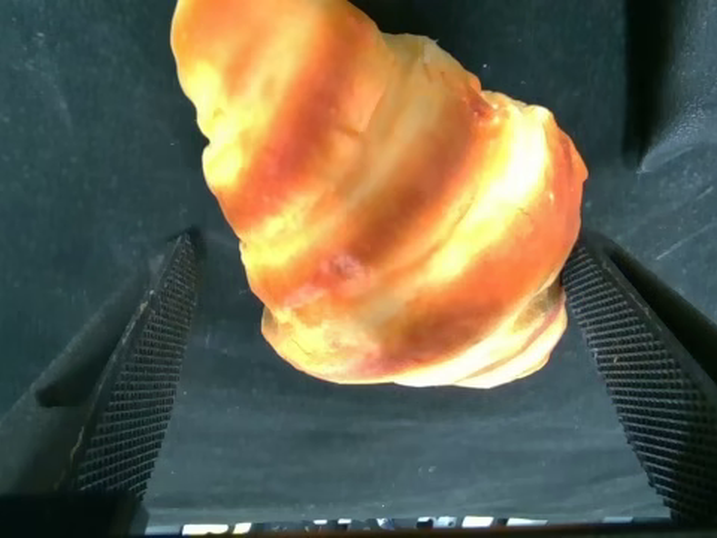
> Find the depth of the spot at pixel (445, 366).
about 4.2 in
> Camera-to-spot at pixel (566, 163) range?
about 3.9 in
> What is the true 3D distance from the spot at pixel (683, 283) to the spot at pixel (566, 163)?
about 4.8 in
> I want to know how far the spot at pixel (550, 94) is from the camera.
about 4.6 in
